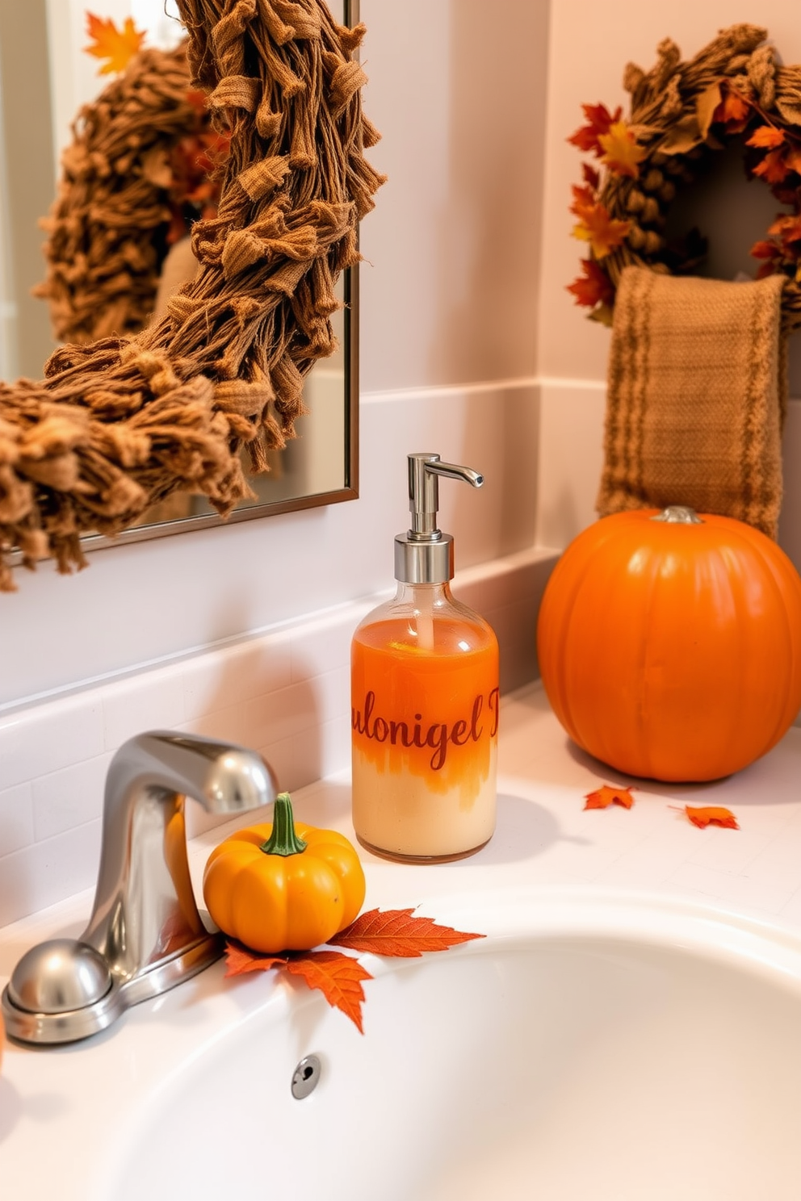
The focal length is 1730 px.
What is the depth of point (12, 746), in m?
0.75
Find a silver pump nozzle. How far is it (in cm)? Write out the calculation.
Pixel: (424, 529)
Opposite edges: (418, 583), (438, 454)
Span in the image = sqrt((438 - 418)^2 + (583 - 454)^2) = 131 px
Physical span ≈ 6.0 cm
Depth = focal length * physical span / span in the image = 1730 * 6.0 / 131 = 79.2 cm
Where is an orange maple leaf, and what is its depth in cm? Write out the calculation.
Pixel: (398, 935)
Opposite edges: (329, 938), (484, 935)
Span in the image = sqrt((484 - 329)^2 + (938 - 935)^2) = 155 px
Physical span ≈ 6.7 cm
Depth = focal length * physical span / span in the image = 1730 * 6.7 / 155 = 74.8 cm
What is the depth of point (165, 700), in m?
0.81
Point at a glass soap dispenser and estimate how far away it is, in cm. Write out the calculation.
Pixel: (423, 699)
Opposite edges: (423, 861), (426, 454)
Span in the image = sqrt((426 - 423)^2 + (861 - 454)^2) = 407 px
Physical span ≈ 19.2 cm
Depth = focal length * physical span / span in the image = 1730 * 19.2 / 407 = 81.6 cm
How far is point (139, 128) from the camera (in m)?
0.83
